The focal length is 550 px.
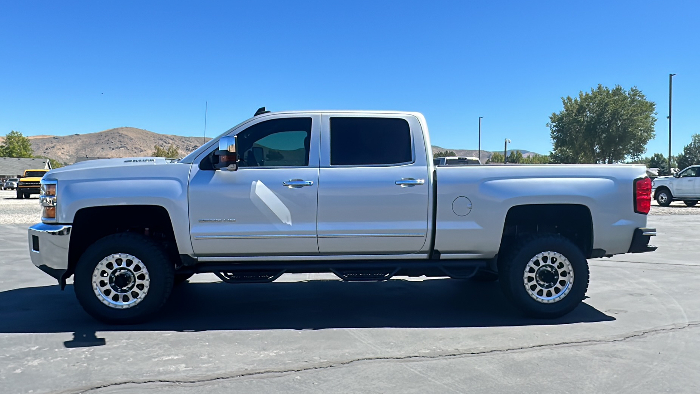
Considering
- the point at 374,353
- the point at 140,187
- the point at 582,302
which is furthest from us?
the point at 582,302

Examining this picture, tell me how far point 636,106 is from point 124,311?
54.5 m

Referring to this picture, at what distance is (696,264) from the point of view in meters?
9.00

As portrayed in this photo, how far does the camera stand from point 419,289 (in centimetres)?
713

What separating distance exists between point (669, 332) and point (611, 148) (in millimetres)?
51231

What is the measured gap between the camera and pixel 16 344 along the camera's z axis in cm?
468

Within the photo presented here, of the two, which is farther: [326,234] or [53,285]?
[53,285]

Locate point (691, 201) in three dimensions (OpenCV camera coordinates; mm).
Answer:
(16292, 215, 26378)

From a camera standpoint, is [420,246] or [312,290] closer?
[420,246]

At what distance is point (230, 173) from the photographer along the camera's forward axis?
5.38 meters

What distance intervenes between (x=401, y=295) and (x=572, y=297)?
79.1 inches

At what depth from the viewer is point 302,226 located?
5.37 meters

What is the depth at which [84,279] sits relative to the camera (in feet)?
17.1

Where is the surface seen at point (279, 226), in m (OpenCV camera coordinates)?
(-0.68, 0.29, 5.36)

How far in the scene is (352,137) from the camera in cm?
566

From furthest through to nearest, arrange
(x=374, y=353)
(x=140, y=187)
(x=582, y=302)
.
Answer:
(x=582, y=302)
(x=140, y=187)
(x=374, y=353)

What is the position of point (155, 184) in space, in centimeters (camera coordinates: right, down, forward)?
(-188, -12, 533)

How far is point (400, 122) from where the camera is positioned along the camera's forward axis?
5764 mm

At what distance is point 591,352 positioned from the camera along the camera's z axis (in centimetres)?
450

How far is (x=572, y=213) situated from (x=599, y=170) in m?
0.53

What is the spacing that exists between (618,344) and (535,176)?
173 cm

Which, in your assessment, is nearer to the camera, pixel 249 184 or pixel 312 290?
pixel 249 184

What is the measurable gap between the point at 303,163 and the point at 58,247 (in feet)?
8.07
